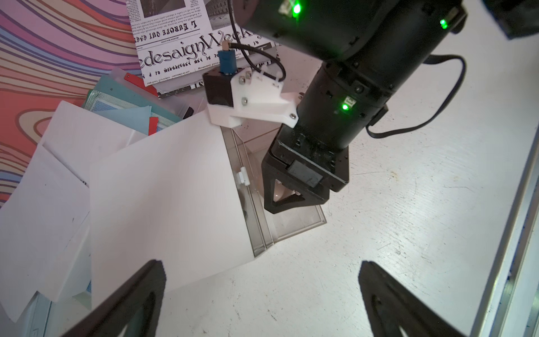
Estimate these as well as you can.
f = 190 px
Q: By how much should the gripper move forward to bring its tips level with the newspaper @ x=180, y=29, in centimeters? No need to be exact.
A: 35 centimetres
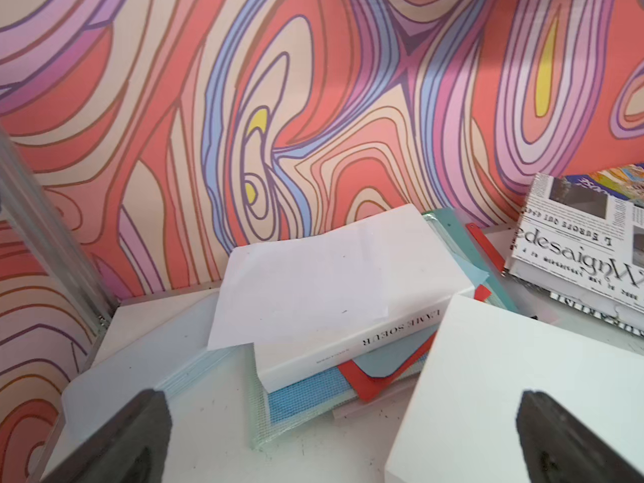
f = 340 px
Q: By how much should the gripper move forward to bring its tips level with the white box @ x=455, y=478, in centimeters? No need to be exact.
A: 6 centimetres
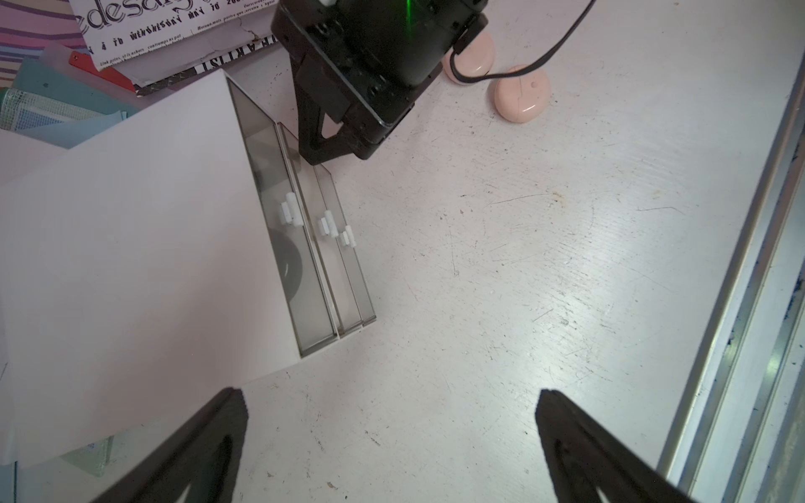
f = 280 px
Q: By how much should the gripper move forward to bring its tips level with the drawer box @ x=180, y=269, in centimeters? No need to be exact.
A: 6 centimetres
